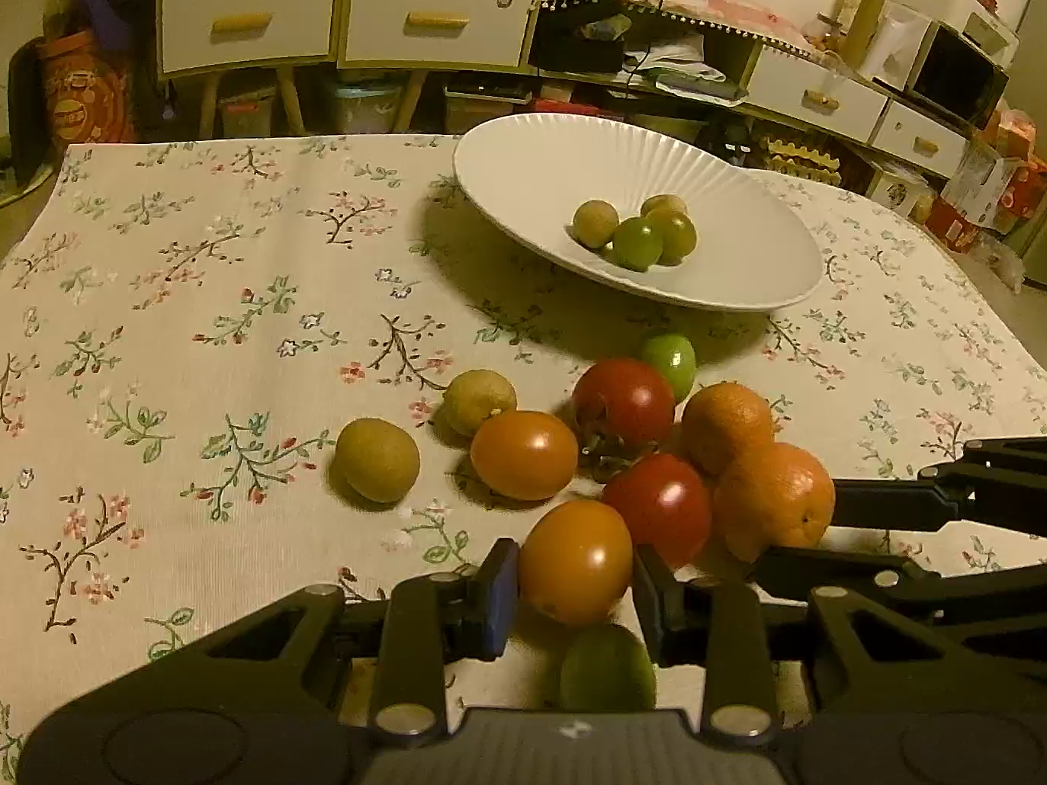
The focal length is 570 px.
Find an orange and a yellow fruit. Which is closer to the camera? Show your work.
Orange: pixel (725, 420), depth ~ 20.5 cm
Yellow fruit: pixel (377, 454), depth ~ 16.9 cm
Depths: 16.9 < 20.5
Closer to the camera: yellow fruit
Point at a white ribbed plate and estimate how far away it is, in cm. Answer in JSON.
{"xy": [525, 168], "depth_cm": 30.7}
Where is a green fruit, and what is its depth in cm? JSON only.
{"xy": [606, 668], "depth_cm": 13.7}
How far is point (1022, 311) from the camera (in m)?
1.486
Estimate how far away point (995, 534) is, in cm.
23.0
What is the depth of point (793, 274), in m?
0.285
